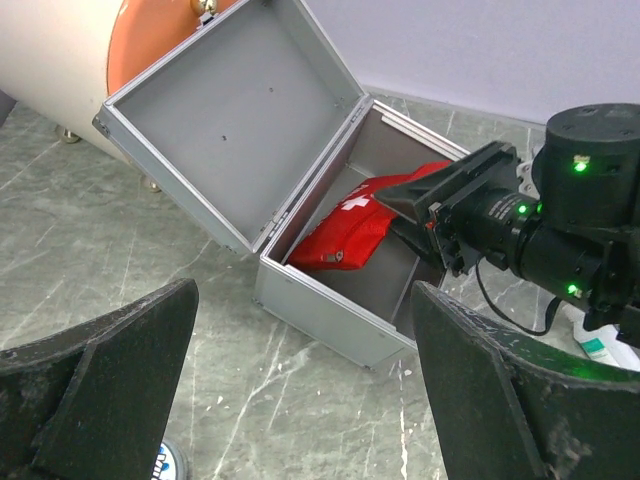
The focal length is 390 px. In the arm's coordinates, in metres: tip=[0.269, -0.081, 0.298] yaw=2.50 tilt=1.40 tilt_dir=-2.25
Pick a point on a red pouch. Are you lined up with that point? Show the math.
Red pouch: at (350, 234)
Going straight down, the gripper lands at: (251, 400)
Gap right in the picture ≈ 0.076 m
Gap up in the picture ≈ 0.148 m
Picture right, in the arm's axes = (cos(yaw), sin(yaw)) = (cos(2.50), sin(2.50)) = (-0.801, 0.598)
Picture up, in the arm's axes = (-sin(yaw), cos(yaw)) = (-0.598, -0.801)
Move = gap right × picture right + gap up × picture up = 0.076 × (-0.801, 0.598) + 0.148 × (-0.598, -0.801) = (-0.149, -0.073) m
Target = tip + move = (0.269, -0.081) + (-0.149, -0.073) = (0.120, -0.154) m
Length of the move = √((-0.149)² + (-0.073)²) = 0.166 m
Lined up (within 0.02 m)? 0.166 ≥ 0.02, so no
